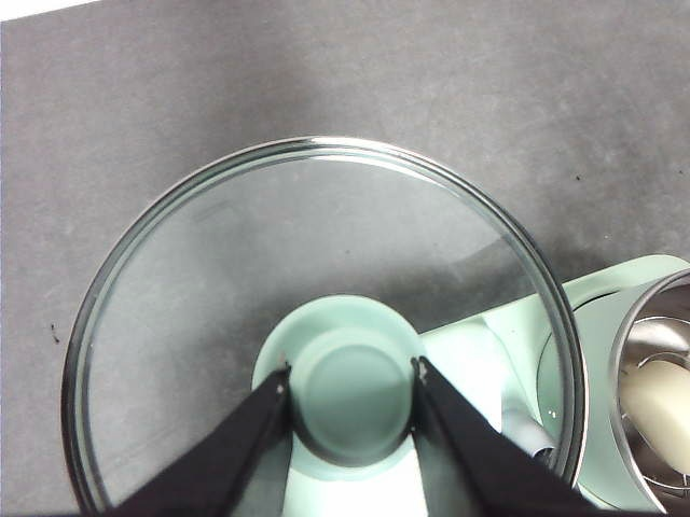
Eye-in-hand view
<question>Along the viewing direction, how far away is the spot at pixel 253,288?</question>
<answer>0.396 m</answer>
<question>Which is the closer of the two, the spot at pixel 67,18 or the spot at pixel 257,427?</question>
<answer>the spot at pixel 257,427</answer>
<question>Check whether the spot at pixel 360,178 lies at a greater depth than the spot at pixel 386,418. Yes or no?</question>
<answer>yes</answer>
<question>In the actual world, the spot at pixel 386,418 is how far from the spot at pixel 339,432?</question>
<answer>0.010 m</answer>
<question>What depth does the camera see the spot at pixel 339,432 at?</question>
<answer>0.103 m</answer>
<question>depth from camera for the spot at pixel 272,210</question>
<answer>0.410 m</answer>
